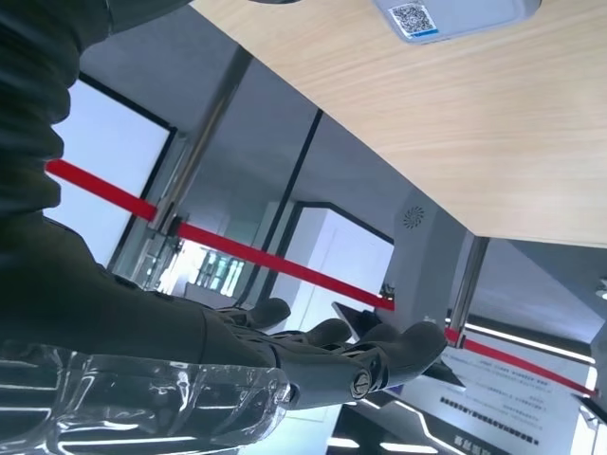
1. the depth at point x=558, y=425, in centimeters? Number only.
544.6
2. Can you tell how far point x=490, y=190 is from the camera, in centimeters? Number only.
47.1
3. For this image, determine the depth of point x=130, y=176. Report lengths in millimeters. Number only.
2717
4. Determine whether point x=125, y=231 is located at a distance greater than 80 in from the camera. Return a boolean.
true
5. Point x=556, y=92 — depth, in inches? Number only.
11.2
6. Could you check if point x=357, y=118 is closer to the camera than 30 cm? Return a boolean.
false
